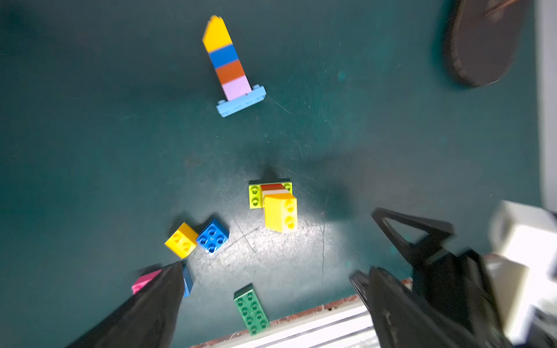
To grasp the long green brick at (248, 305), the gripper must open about 3.4 cm.
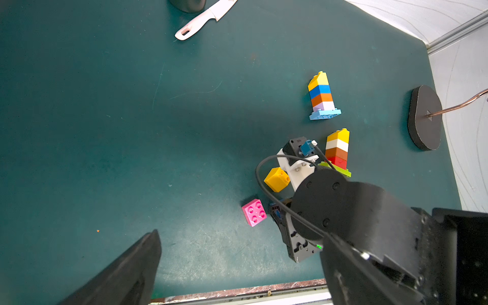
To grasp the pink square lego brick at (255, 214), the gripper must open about 3.5 cm.
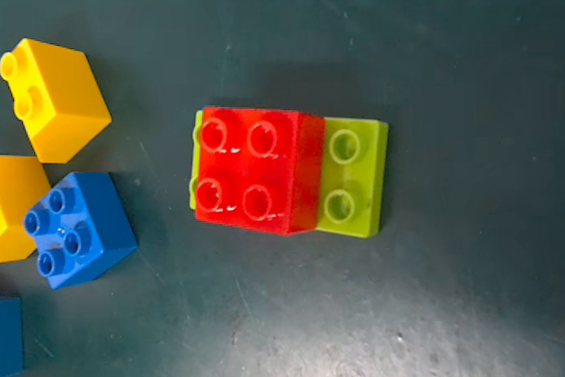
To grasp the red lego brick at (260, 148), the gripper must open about 3.8 cm.
